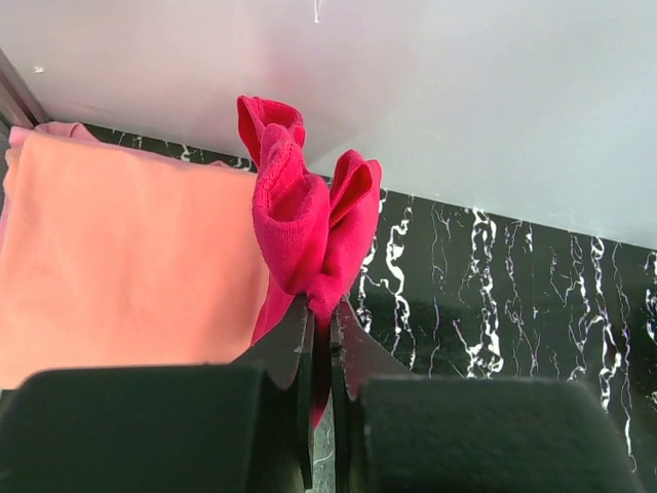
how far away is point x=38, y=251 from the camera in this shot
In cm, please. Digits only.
33.1
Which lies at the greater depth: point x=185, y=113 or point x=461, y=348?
point x=461, y=348
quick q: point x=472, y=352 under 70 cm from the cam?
yes
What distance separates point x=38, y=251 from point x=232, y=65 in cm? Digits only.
22.3
